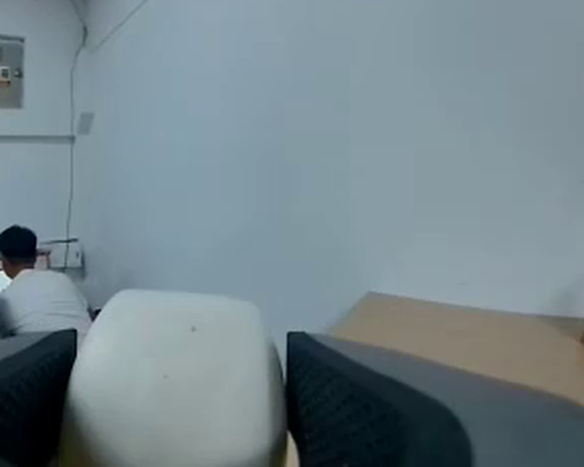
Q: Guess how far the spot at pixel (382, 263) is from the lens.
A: 86.4 centimetres, roughly.
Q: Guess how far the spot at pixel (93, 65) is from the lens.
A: 152.2 centimetres, roughly.
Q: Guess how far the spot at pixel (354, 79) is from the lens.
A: 79.4 centimetres, roughly.
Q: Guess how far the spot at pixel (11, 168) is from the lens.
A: 133.7 centimetres, roughly.
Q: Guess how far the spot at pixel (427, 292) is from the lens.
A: 81.3 centimetres, roughly.
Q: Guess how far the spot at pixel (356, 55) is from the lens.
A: 77.5 centimetres, roughly.
